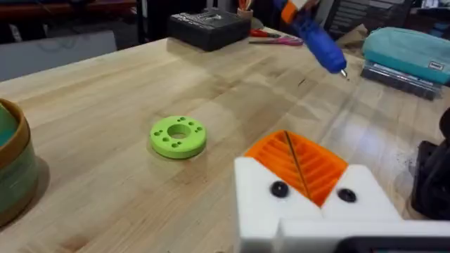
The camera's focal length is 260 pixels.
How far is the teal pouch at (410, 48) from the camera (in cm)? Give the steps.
Real size ≈ 11.2 cm
Opposite edges: (403, 72), (416, 31)
Apparent size = sqrt((416 - 403)^2 + (72 - 31)^2) = 43 px
Distance = focal length * real size / apparent size = 260 * 11.2 / 43 = 67.7 cm
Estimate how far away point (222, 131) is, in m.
0.455
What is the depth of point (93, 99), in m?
0.484
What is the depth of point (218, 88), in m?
0.577
